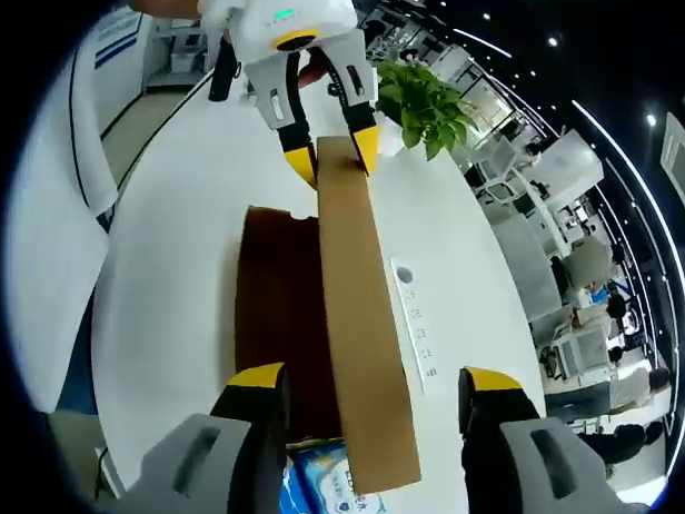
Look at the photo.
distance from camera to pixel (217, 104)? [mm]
537 mm.
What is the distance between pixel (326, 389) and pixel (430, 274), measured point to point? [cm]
38.0 cm
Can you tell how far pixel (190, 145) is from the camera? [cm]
Looks like 42.3 cm.
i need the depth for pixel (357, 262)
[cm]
About 15.3 cm.
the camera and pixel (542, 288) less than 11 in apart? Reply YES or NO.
NO.
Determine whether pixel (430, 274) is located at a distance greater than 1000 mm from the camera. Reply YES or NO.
NO.
